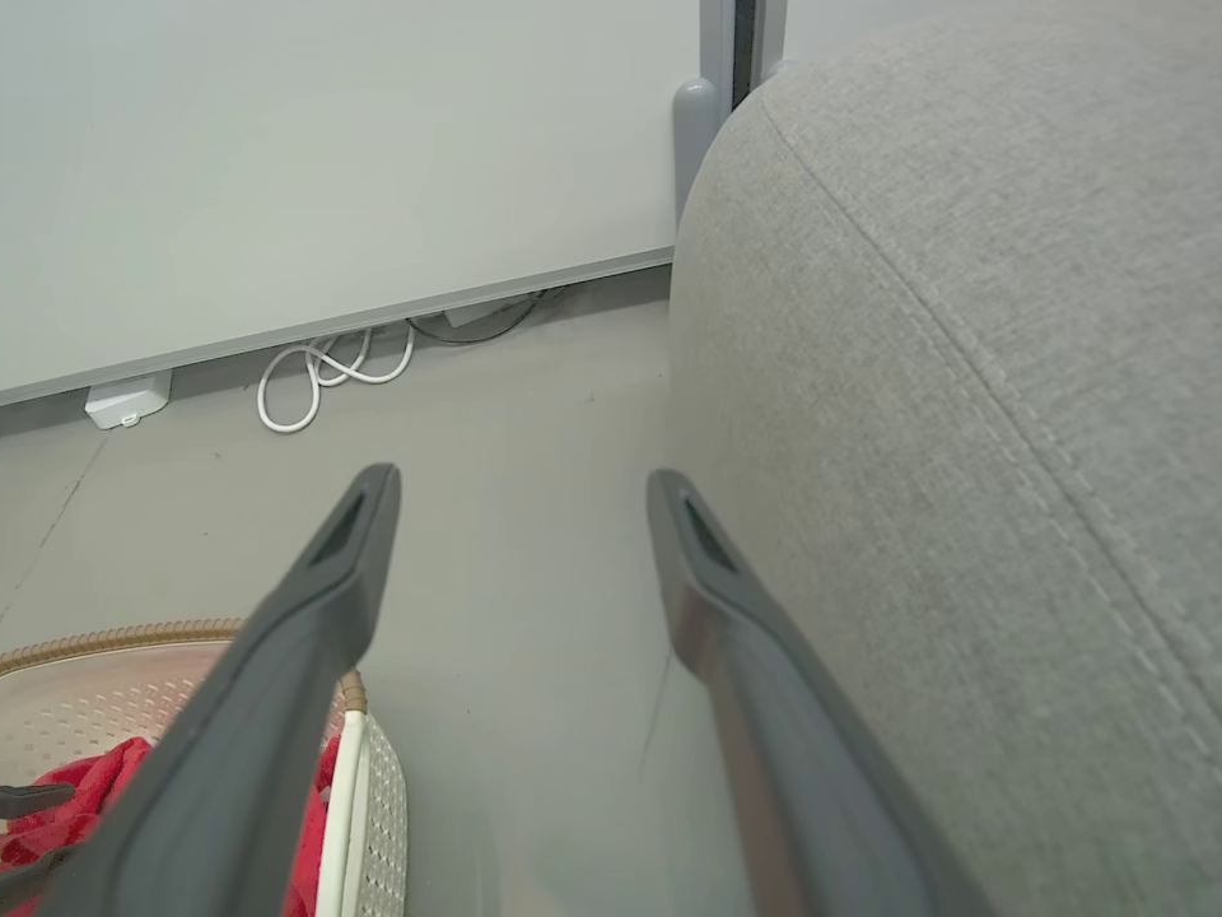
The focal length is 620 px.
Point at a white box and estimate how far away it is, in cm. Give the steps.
Pixel: (126, 398)
Endpoints: (86, 412), (169, 393)
Apparent span = √((169 − 86)² + (412 − 393)²) = 85 px
True span ≈ 10.0 cm
Distance from the camera = focal length × true span / apparent span = 620 × 10.0 / 85 = 72.9 cm
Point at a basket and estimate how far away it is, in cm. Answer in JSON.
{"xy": [102, 637], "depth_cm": 36.2}
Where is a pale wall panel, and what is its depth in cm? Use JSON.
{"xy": [228, 167], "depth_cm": 56.8}
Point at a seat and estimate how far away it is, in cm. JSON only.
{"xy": [992, 383], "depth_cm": 14.0}
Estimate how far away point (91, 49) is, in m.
0.489
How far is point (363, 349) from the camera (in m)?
0.764
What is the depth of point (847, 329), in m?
0.183
